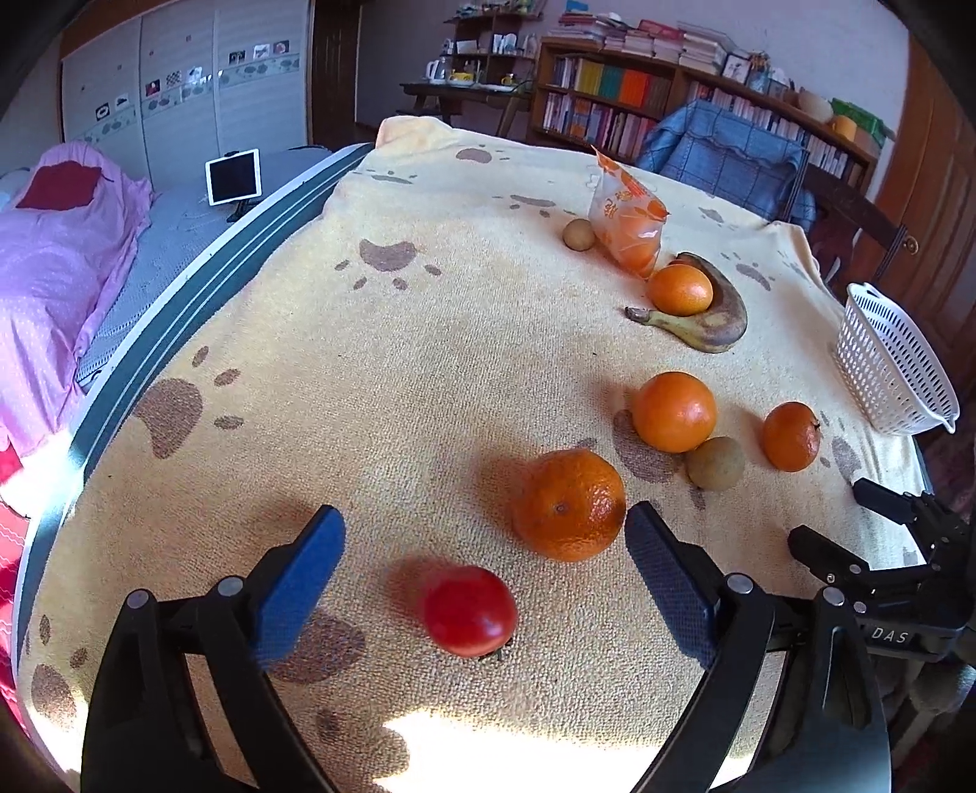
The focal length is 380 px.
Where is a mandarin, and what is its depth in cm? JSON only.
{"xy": [567, 505], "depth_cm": 11.3}
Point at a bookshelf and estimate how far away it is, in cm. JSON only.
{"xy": [550, 122], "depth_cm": 157.3}
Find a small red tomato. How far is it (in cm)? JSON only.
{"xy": [469, 612], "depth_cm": 9.3}
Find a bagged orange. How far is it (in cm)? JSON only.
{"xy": [628, 216], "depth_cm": 21.1}
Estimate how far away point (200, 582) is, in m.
0.099
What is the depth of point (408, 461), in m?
0.150
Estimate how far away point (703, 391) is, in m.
0.152
